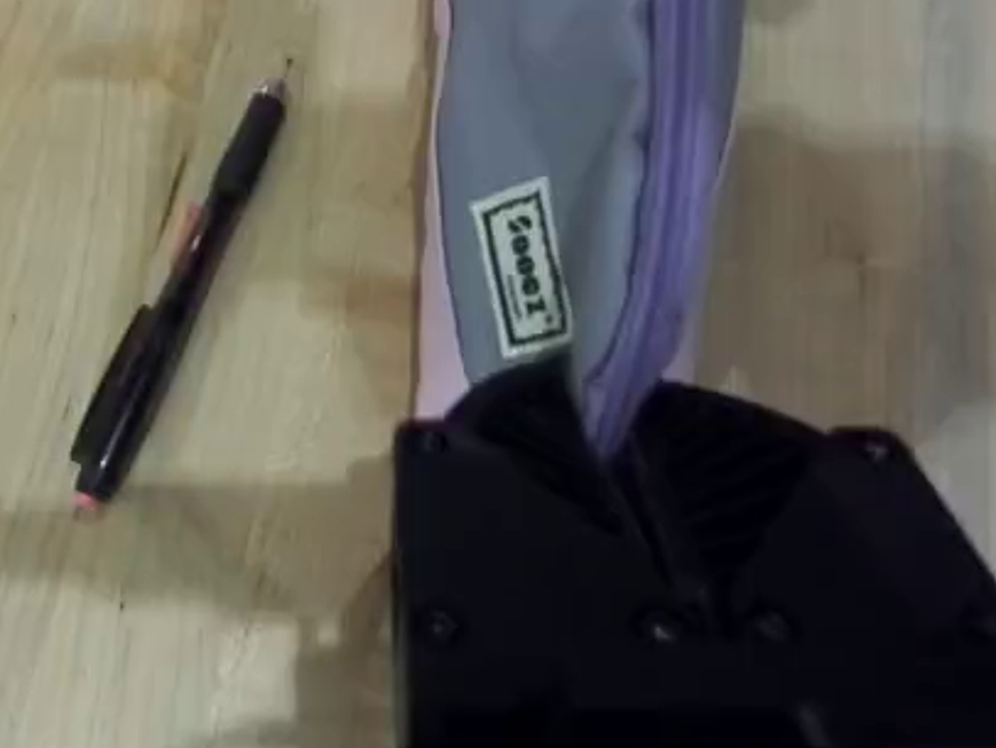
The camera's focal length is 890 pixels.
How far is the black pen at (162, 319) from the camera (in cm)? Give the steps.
Real size ≈ 13.2 cm
Edges: (84, 496), (267, 84)
Size in pixels = √((267 − 84)² + (496 − 84)²) = 451 px
Depth = focal length × real size / size in pixels = 890 × 13.2 / 451 = 26.0 cm
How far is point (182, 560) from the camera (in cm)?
23.4
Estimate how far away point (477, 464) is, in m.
0.147
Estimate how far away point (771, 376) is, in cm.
26.1
